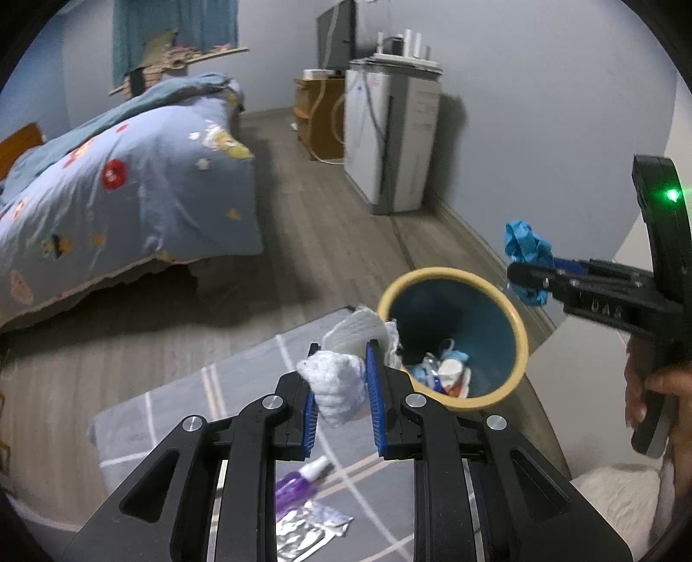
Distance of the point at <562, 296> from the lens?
12.7 centimeters
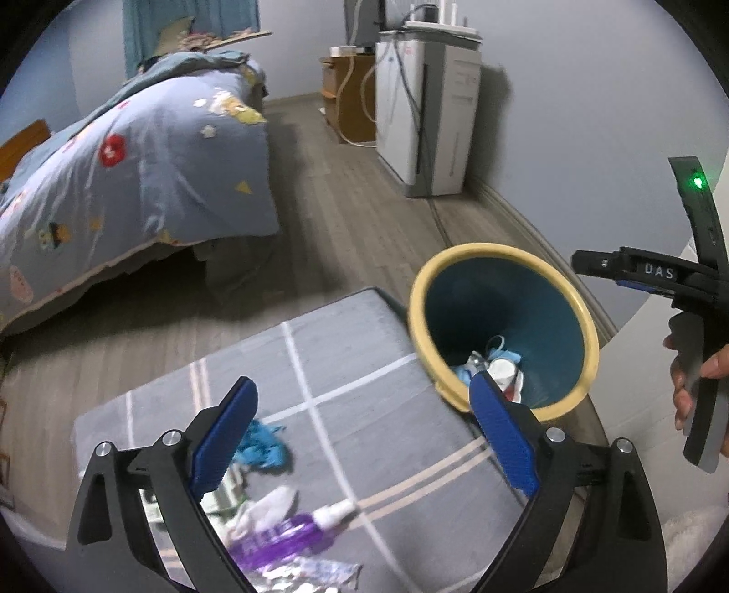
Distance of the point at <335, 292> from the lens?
67.0 centimeters
